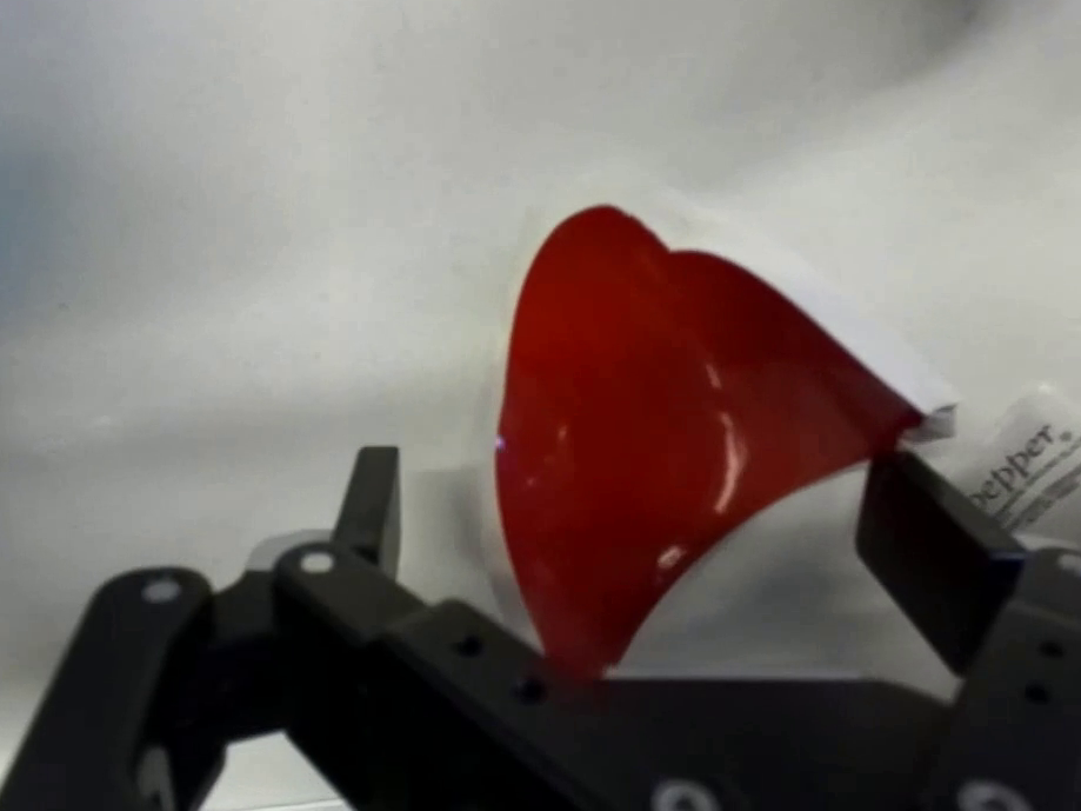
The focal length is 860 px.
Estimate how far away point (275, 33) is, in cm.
15.5
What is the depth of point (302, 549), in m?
0.12
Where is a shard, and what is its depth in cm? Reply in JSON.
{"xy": [627, 421], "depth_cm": 16.5}
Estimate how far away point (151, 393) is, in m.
0.18
